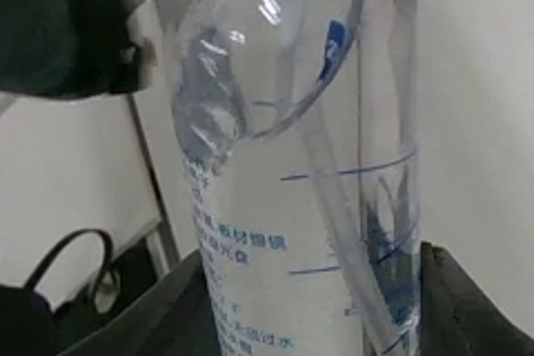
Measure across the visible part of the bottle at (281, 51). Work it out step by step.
True size ≈ 2.9 cm
Edges: (164, 53), (413, 49)
Size in the image = √((413 - 164)² + (53 - 49)²) = 249 px
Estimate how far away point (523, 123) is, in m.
0.42
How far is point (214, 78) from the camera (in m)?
0.10
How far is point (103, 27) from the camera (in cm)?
7.1
